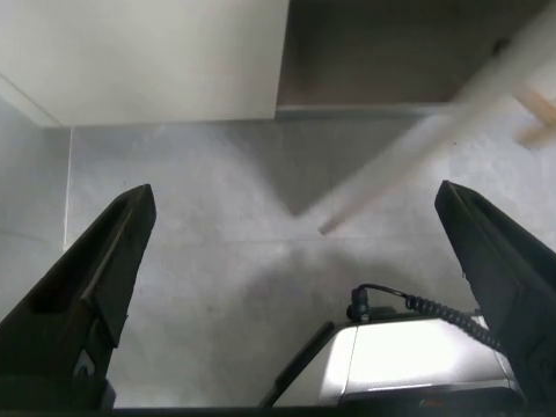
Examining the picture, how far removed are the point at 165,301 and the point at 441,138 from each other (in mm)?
682

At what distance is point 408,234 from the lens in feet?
2.636

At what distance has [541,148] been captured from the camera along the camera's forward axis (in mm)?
860

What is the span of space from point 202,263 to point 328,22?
53.8 centimetres

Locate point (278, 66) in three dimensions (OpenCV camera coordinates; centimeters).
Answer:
(0.1, -20.1, 53.7)

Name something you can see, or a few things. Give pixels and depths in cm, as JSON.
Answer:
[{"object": "grey floor", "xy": [225, 266], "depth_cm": 76.7}]

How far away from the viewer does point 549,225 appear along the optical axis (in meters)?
0.834

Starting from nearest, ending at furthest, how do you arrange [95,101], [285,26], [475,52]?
[285,26] → [95,101] → [475,52]

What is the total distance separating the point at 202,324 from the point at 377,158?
508mm

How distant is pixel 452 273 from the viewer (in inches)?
31.33

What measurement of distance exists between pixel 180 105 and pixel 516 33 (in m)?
0.551

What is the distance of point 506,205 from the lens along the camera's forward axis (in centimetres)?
83.2

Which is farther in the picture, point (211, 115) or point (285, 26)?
point (211, 115)

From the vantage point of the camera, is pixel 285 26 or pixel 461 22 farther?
pixel 461 22

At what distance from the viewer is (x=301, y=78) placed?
2.383ft

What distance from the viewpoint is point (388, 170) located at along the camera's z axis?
2.711 ft

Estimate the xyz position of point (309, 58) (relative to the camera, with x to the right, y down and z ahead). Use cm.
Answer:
(6.1, -28.8, 73.2)

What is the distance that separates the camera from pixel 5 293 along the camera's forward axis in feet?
1.894
